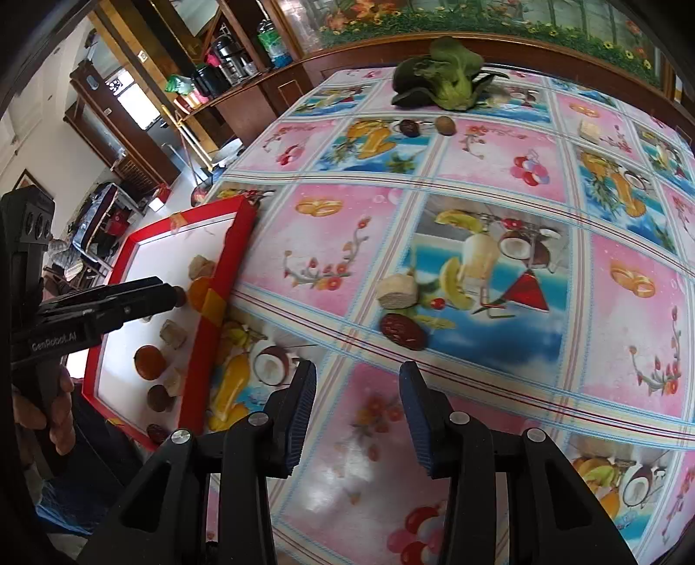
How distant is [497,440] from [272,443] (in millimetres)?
72

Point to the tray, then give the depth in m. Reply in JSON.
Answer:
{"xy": [226, 278], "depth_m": 0.221}

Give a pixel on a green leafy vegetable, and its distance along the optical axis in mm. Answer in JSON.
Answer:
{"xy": [438, 82], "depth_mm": 230}

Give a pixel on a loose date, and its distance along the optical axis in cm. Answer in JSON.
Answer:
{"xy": [401, 331], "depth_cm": 15.1}

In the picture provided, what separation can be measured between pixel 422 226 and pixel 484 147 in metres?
0.130

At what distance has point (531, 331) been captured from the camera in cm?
13.9

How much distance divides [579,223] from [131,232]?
4.102m

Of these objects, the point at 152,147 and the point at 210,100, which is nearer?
the point at 210,100

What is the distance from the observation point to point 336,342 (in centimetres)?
17.8

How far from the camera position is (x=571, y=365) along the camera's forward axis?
120mm

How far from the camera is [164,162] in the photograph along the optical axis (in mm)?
2529

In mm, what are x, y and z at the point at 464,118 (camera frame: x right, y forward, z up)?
(134, 252, 221)

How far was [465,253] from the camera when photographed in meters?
0.177

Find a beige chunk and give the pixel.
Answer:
(591, 130)

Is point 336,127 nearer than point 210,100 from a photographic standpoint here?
Yes

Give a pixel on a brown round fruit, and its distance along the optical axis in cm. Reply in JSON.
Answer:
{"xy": [445, 124], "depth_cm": 23.1}

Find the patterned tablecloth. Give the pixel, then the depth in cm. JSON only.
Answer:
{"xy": [339, 226], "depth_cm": 22.5}

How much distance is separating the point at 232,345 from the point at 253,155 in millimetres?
293

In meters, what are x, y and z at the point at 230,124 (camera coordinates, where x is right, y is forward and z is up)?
(-0.774, 1.278, 1.090)

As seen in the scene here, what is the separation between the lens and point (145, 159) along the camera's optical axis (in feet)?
7.382

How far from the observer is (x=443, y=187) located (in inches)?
8.24

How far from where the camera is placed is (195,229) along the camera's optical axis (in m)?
0.290

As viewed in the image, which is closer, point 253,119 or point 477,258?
point 477,258
